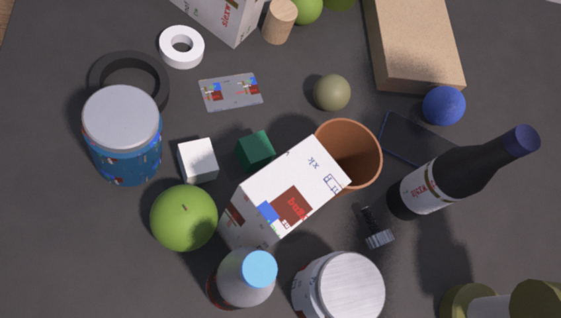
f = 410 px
Prompt: distance from the box @ column 282, row 195 to the ball @ column 331, row 93? Use centimeters.
Response: About 25.3 centimetres apart.

Prompt: Range to the box @ column 282, row 195? Use centimeters.
Response: 38.0 centimetres, roughly.

Prompt: Depth ordering question: pixel column 444, row 189 in front of the phone @ column 411, row 140 relative to the camera? Write 1 for yes and 0 for no.
Response: 1

Prompt: Pixel column 470, row 159 is how far from the camera? Use centimeters.
Response: About 45.3 centimetres.

Prompt: Does pixel column 402, row 51 appear deeper in the image than the block @ column 254, row 151? Write 1 for yes and 0 for no.
Response: 1

